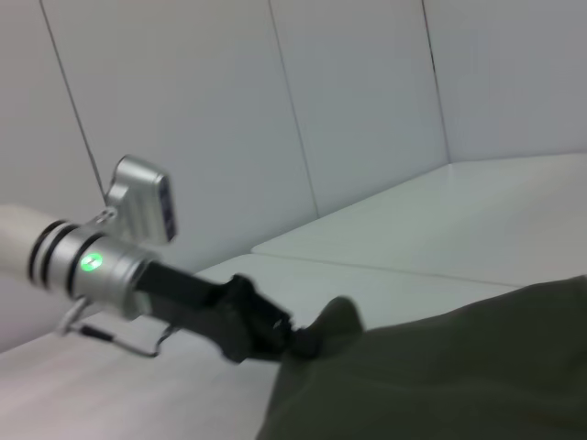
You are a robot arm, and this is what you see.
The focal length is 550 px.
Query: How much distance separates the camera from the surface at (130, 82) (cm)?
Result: 85.6 cm
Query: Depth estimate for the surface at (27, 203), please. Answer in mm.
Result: 778 mm
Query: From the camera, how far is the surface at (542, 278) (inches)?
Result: 21.9 in
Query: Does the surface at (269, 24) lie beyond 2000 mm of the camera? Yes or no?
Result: no
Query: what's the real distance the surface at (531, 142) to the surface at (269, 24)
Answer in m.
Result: 0.583 m
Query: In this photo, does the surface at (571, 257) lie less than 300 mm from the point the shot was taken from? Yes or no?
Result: no
